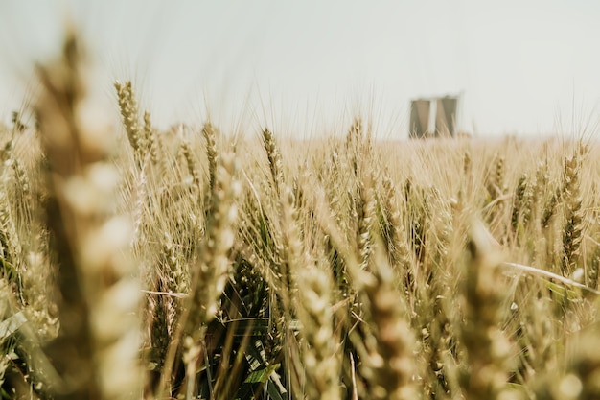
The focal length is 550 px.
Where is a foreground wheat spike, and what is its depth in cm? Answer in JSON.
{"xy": [207, 273], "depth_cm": 20.9}
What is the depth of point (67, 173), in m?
0.148
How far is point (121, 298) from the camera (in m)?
0.153
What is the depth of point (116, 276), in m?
0.153
